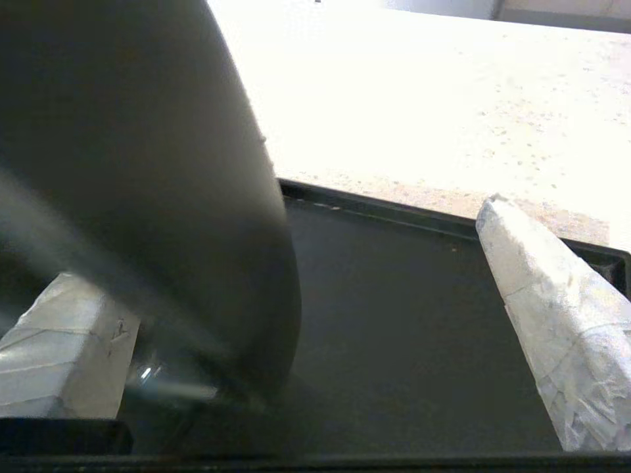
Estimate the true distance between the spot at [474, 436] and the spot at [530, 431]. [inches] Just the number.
1.0
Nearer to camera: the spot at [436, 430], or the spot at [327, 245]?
spot at [436, 430]
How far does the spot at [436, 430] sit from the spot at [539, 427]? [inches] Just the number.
1.9
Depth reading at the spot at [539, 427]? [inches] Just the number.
8.1
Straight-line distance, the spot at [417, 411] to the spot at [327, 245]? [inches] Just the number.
4.1
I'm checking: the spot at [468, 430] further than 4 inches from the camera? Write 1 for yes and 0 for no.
1
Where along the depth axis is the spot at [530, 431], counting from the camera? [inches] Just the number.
8.1
